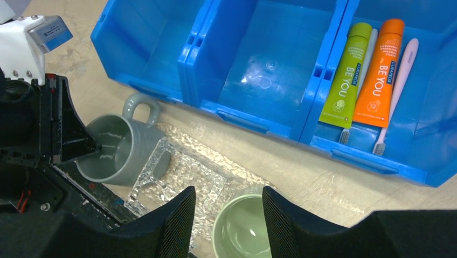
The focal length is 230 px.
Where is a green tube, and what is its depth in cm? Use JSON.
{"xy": [345, 75], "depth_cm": 31.9}
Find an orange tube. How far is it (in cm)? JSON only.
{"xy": [383, 72], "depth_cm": 31.0}
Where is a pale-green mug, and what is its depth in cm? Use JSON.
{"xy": [241, 230], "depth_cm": 31.2}
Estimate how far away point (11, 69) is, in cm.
23.1
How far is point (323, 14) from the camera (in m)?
0.370
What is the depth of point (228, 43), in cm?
34.3
